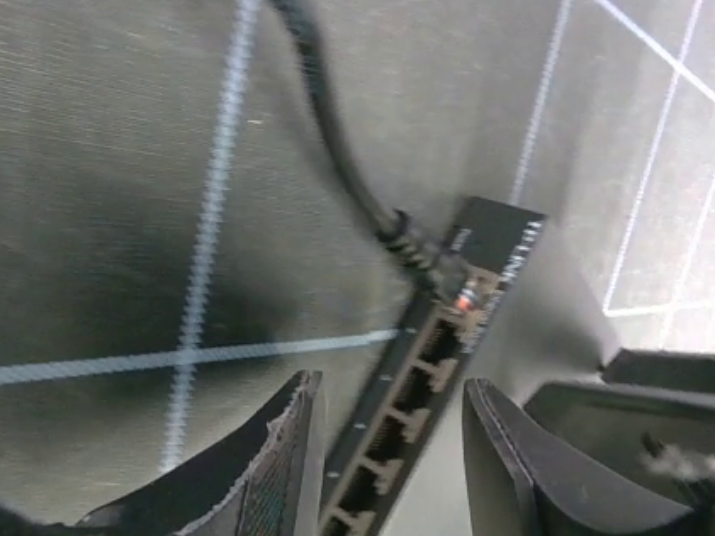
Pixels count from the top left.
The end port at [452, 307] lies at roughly 171 mm from the camera.
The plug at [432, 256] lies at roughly 161 mm from the camera.
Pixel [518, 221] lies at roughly 178 mm from the camera.
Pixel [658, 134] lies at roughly 274 mm from the camera.
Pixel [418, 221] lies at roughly 175 mm from the camera.
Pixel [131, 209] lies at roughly 118 mm from the camera.
